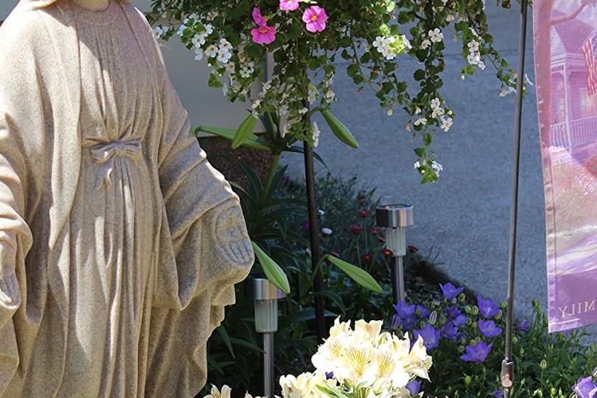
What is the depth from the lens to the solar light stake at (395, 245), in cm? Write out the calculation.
Edges: (395, 204), (395, 304)
True span parallel to the image plane ≈ 37.6 cm
Span in pixels = 304 - 204 = 100 px
Focal length ≈ 1210 px
Distance = focal length · true span / span in pixels = 1210 · 37.6 / 100 = 455.0 cm
